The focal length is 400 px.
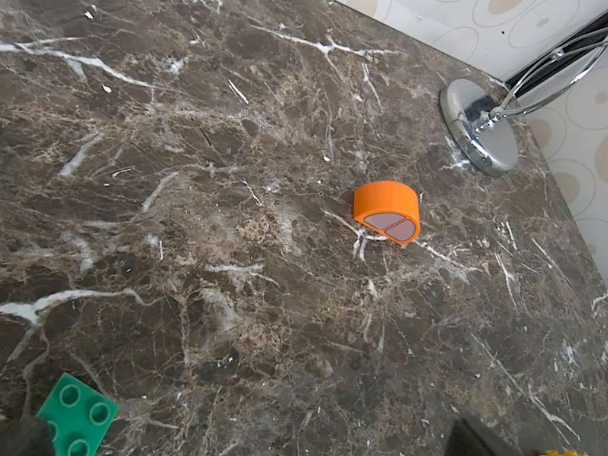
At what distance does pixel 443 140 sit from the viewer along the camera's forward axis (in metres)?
0.558

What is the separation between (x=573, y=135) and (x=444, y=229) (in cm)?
50.0

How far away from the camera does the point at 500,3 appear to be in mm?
675

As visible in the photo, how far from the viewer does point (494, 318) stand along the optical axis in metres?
0.464

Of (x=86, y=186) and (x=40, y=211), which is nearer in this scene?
(x=40, y=211)

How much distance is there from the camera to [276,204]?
32.9 cm

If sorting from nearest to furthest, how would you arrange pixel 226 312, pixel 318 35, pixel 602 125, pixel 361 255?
pixel 226 312 → pixel 361 255 → pixel 318 35 → pixel 602 125

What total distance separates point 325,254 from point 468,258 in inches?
8.39

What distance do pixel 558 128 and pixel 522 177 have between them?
239 millimetres

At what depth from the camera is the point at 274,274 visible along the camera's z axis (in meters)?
0.301

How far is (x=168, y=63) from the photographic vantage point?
12.27 inches

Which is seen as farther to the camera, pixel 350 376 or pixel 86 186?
pixel 350 376

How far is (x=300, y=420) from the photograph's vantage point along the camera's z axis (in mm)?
270

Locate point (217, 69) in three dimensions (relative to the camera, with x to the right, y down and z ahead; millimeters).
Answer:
(-79, -132, 344)

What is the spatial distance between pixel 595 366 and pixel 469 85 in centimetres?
38.5

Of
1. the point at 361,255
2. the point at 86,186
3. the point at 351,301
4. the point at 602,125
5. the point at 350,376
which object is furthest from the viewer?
the point at 602,125

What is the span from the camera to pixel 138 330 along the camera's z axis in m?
0.223

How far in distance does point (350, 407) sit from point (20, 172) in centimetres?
26.4

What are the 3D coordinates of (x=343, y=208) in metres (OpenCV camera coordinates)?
(0.034, -0.017, 0.380)

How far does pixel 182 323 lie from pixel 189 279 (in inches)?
1.08

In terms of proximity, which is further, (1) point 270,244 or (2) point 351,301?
(2) point 351,301

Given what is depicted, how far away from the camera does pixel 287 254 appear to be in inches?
12.47

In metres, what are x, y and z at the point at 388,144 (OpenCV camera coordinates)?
(0.092, -0.090, 0.470)
